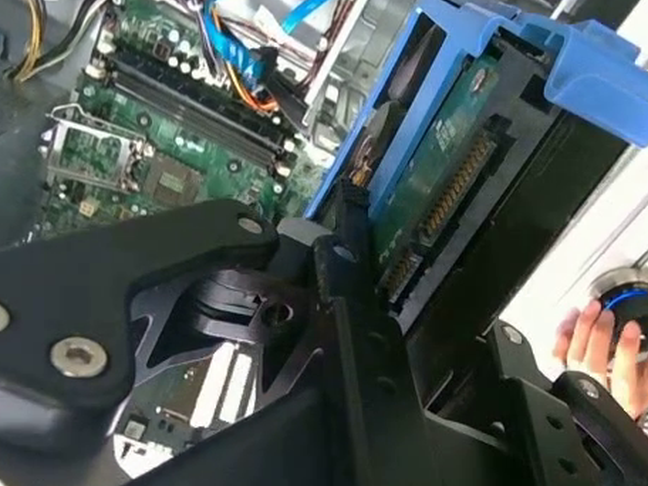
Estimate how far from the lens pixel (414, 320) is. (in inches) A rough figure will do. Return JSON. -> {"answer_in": 5}
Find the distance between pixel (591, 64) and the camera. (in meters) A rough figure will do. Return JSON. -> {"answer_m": 0.09}
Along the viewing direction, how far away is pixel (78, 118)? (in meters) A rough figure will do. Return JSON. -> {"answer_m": 0.44}
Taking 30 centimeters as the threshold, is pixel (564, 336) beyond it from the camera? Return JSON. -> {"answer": true}
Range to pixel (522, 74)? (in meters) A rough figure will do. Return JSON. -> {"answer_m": 0.10}
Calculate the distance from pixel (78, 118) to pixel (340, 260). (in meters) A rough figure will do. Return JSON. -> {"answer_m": 0.39}
